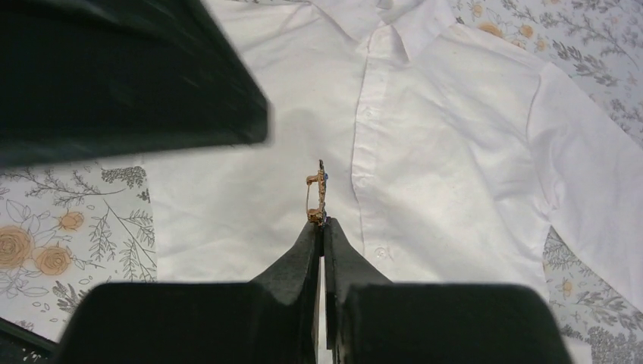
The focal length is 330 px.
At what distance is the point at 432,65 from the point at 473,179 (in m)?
0.14

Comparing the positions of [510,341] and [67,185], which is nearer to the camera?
[510,341]

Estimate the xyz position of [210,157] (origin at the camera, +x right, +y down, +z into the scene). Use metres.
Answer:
(-0.116, -0.029, 0.331)

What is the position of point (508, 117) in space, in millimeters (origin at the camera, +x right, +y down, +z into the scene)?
(223, -83, 395)

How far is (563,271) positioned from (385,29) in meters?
0.35

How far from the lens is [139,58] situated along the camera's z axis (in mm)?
63

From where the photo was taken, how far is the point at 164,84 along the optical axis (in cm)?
6.8

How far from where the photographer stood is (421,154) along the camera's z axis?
1.207 ft

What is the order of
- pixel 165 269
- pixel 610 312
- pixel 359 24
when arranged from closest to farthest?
pixel 165 269 → pixel 359 24 → pixel 610 312

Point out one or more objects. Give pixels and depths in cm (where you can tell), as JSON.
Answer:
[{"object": "shirt", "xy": [440, 152], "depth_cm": 36.9}, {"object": "brooch", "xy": [318, 193]}]

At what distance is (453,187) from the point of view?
36.2cm

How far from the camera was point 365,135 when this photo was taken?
0.37 metres

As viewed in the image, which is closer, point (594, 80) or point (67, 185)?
point (67, 185)

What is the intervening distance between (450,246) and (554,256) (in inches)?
5.52

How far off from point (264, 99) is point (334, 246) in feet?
0.17

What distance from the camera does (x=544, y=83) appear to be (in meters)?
0.41

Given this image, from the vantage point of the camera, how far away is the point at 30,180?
0.31m

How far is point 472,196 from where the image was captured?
0.36 m
